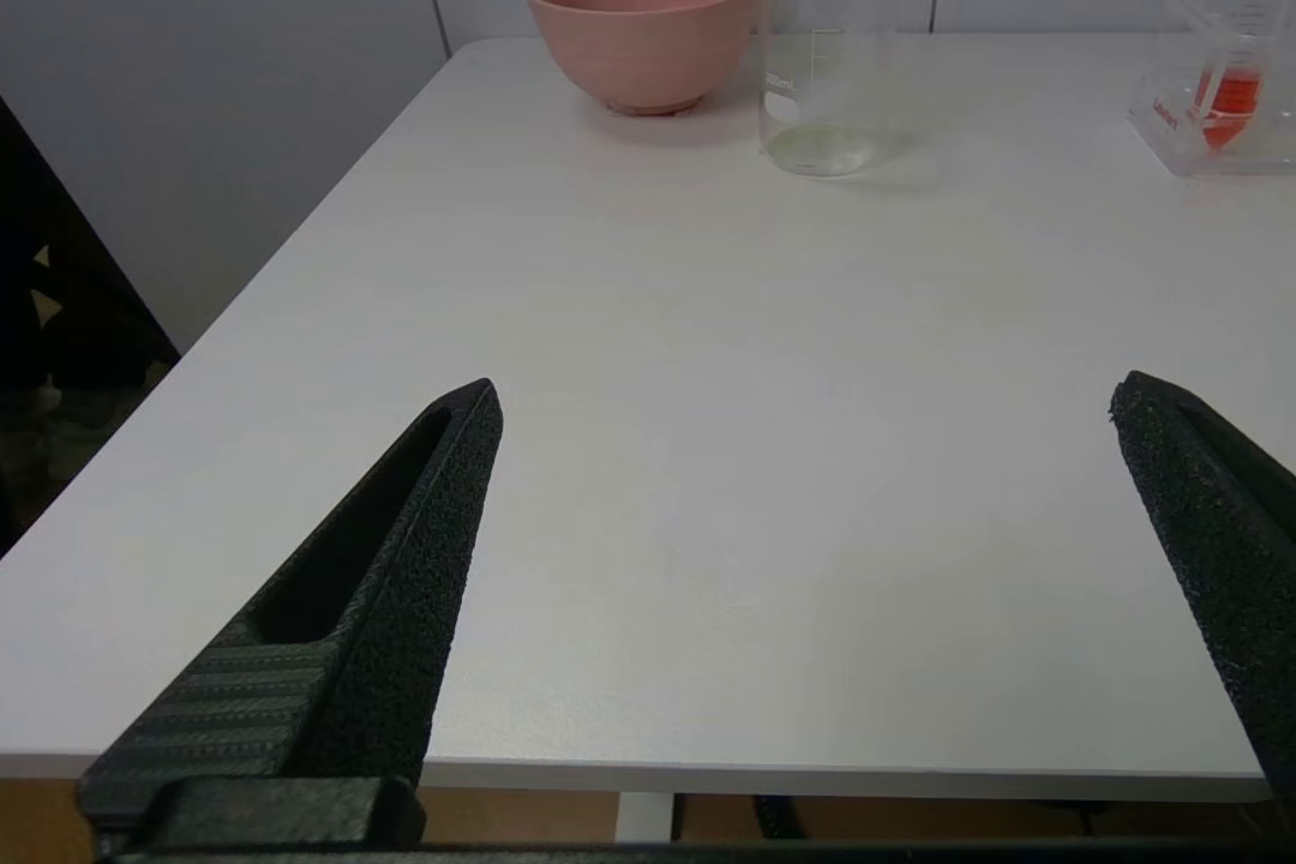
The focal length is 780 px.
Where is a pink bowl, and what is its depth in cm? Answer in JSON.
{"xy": [648, 52], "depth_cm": 46.1}
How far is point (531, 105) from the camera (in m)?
0.54
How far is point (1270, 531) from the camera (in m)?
0.09
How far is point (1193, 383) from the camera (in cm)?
31.3
